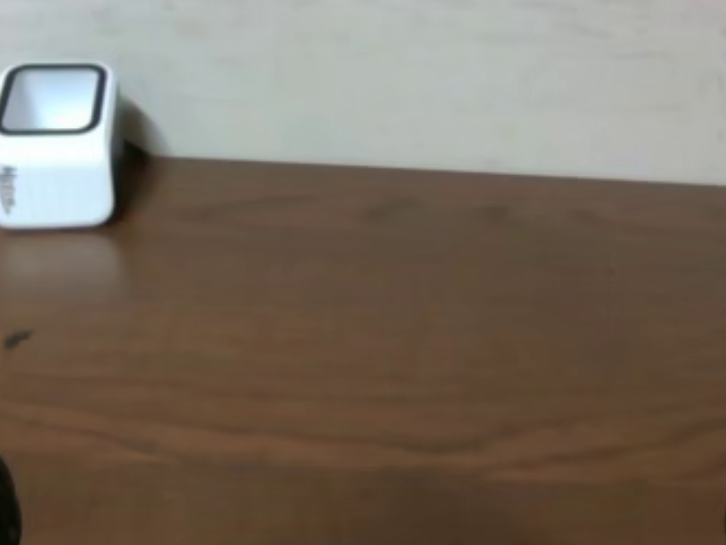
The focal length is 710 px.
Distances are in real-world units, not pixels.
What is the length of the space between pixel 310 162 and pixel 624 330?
0.972ft

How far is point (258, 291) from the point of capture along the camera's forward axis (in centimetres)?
44.0

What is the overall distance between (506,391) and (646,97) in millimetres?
311

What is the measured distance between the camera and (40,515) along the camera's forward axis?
0.292 meters

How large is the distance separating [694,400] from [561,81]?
0.283 metres

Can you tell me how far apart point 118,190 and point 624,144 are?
40.0 cm

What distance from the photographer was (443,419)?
1.153 feet

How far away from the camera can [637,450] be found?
0.339 m

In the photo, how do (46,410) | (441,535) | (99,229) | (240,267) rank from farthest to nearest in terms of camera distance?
(99,229) → (240,267) → (46,410) → (441,535)

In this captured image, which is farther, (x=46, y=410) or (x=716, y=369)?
(x=716, y=369)

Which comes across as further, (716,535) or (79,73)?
(79,73)

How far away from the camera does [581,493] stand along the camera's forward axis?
315mm

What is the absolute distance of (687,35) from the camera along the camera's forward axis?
0.530m

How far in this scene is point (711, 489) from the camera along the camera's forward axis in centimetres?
32.1

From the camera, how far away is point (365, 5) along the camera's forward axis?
52.7 centimetres

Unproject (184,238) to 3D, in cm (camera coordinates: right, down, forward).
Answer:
(-12.3, -2.3, 48.8)

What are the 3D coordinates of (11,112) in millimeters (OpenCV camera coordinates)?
(-243, -111, 486)

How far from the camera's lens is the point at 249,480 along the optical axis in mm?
314

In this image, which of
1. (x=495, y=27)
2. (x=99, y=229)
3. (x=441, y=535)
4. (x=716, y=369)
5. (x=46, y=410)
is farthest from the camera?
(x=495, y=27)

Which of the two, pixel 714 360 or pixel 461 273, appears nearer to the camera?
pixel 714 360

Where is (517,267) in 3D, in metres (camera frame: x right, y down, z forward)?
(0.104, -0.004, 0.478)

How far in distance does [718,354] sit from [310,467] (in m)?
0.246

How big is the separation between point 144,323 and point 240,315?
0.055 m
